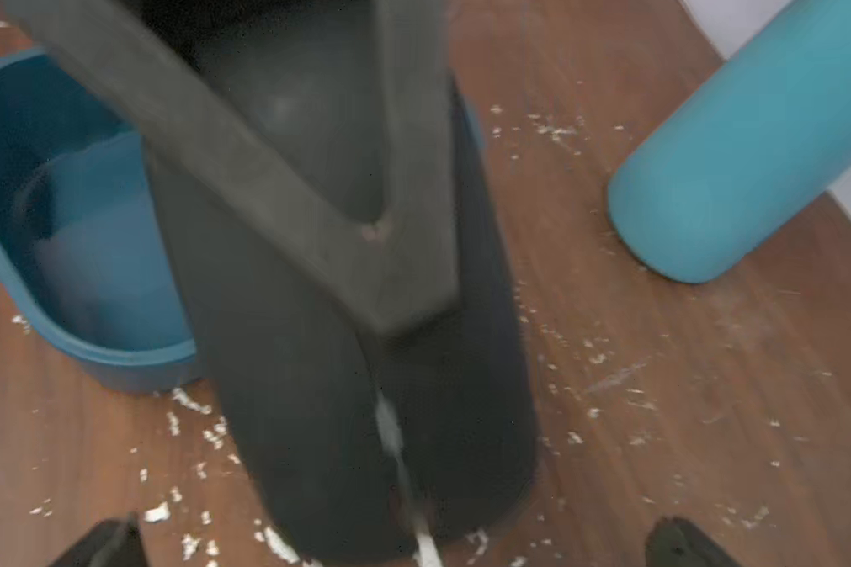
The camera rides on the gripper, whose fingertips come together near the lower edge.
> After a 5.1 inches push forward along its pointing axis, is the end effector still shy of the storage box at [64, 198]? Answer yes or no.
yes
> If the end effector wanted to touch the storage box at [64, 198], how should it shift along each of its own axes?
left: 17 centimeters, down: 3 centimeters, forward: 21 centimeters
